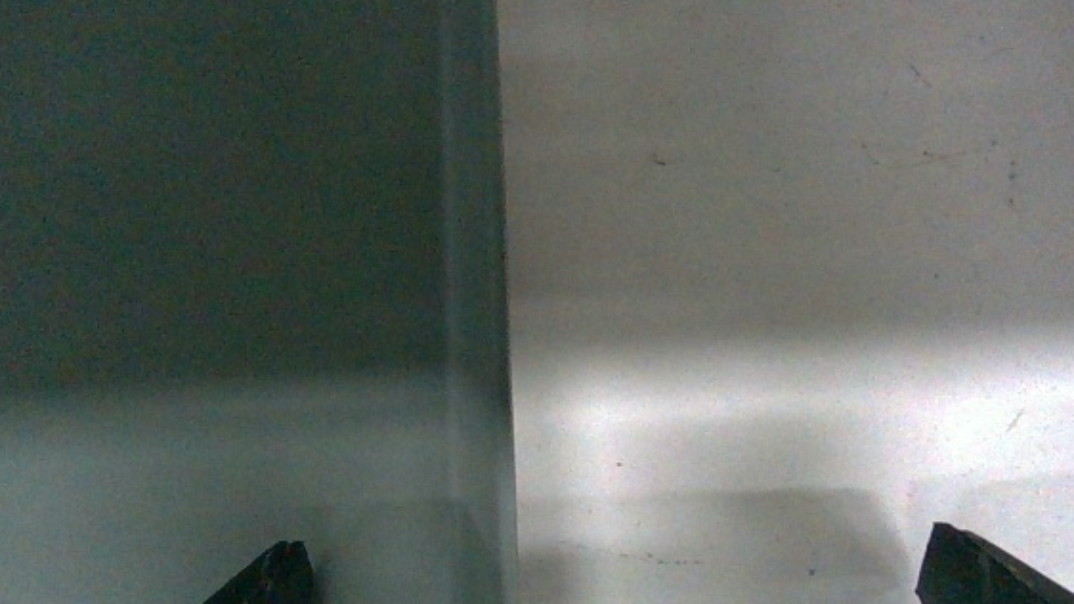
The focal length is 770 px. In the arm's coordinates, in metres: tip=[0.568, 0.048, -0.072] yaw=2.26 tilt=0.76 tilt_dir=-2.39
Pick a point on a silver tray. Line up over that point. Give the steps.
Silver tray: pixel (184, 205)
Spot straight below the gripper: (612, 563)
Gap right in the picture ≈ -0.064 m
Gap up in the picture ≈ 0.051 m
Picture right, in the arm's axes = (cos(yaw), sin(yaw)) = (cos(2.26), sin(2.26)) = (-0.636, 0.772)
Picture up, in the arm's axes = (-sin(yaw), cos(yaw)) = (-0.772, -0.636)
Move = gap right · picture right + gap up · picture up = -0.064 · (-0.636, 0.772) + 0.051 · (-0.772, -0.636) = (0.001, -0.082) m
New position = tip + move = (0.568, 0.048) + (0.001, -0.082) = (0.569, -0.034) m
Length of the move = √(0.001² + (-0.082)²) = 0.082 m
Lined up to begin with (within 0.02 m)? 0.082 ≥ 0.02, so no
